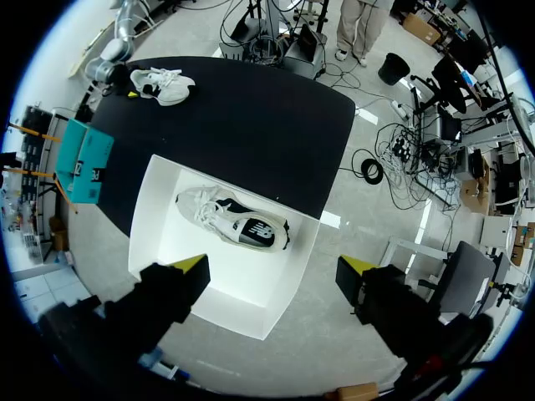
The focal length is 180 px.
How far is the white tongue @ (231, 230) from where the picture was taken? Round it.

Seen from the camera, the white tongue @ (231, 230) lies at a depth of 14in.

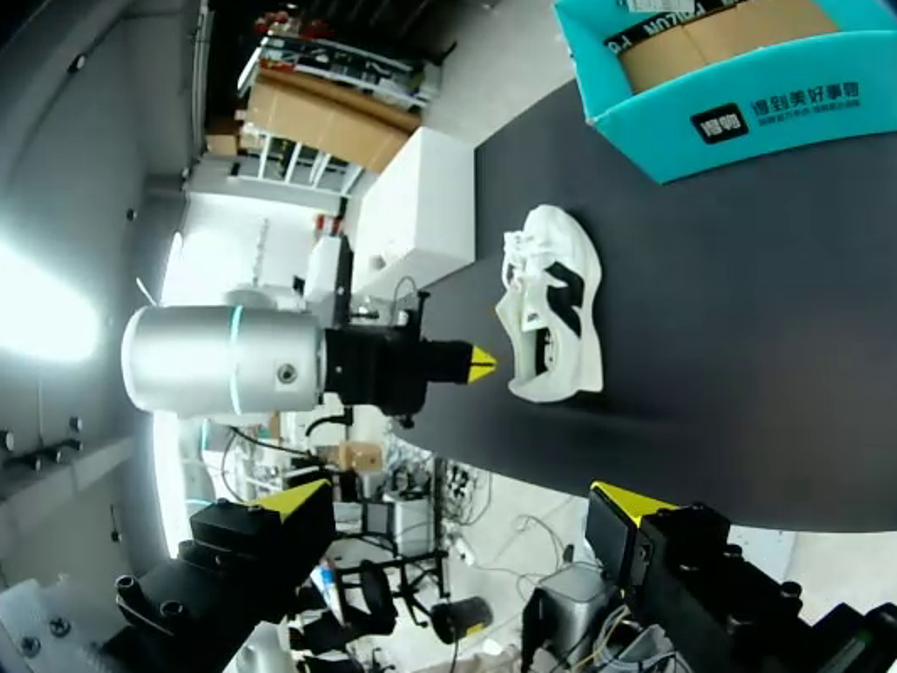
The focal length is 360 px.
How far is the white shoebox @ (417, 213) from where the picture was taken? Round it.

Seen from the camera, the white shoebox @ (417, 213) lies at a depth of 25in.

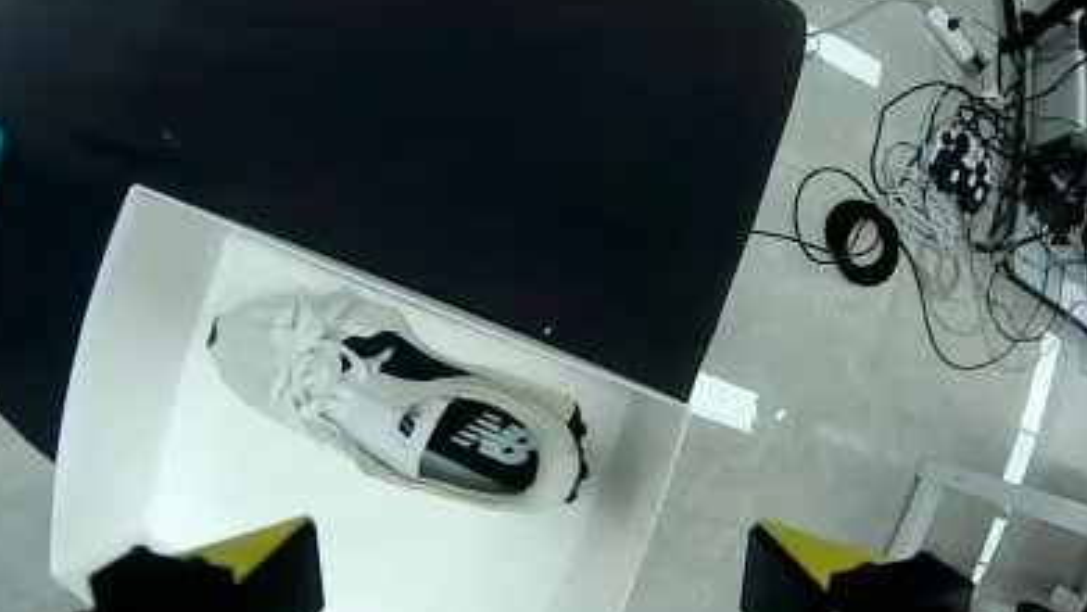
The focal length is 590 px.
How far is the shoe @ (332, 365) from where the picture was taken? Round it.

Seen from the camera, the shoe @ (332, 365) lies at a depth of 15in.

